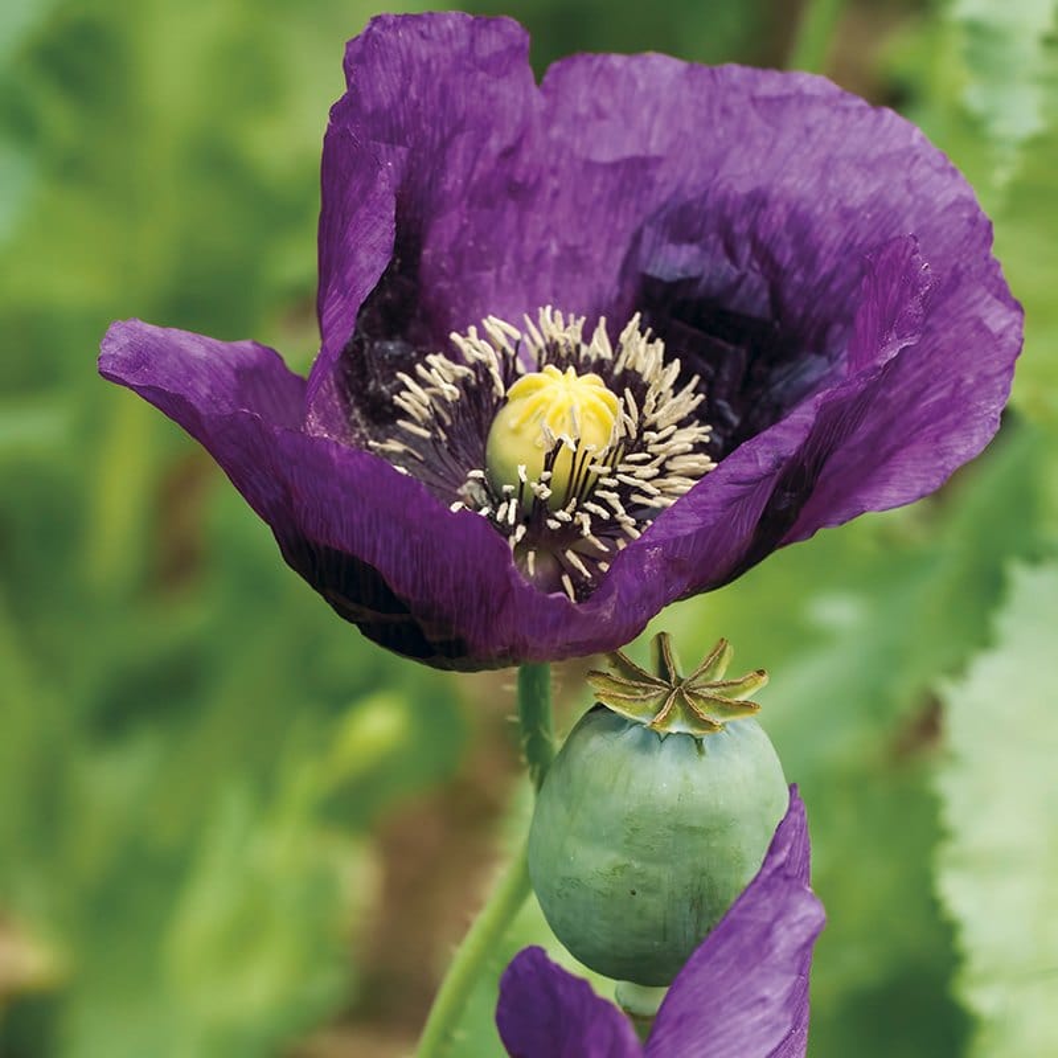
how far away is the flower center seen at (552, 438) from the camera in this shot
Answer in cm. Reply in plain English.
The distance from the camera to the flower center seen at (552, 438) is 39.8cm.

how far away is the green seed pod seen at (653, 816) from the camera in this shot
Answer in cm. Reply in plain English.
The distance from the camera to the green seed pod seen at (653, 816) is 34.3cm.

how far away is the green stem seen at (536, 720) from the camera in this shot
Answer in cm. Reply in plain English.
The distance from the camera to the green stem seen at (536, 720) is 37.3cm.

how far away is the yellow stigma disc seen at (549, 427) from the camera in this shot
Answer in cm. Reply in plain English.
The distance from the camera to the yellow stigma disc seen at (549, 427) is 39.6cm.

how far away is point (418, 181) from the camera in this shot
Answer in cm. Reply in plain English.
The distance from the camera to point (418, 181) is 40.6cm.

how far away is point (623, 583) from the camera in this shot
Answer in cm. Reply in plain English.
The distance from the camera to point (623, 583) is 35.7cm.

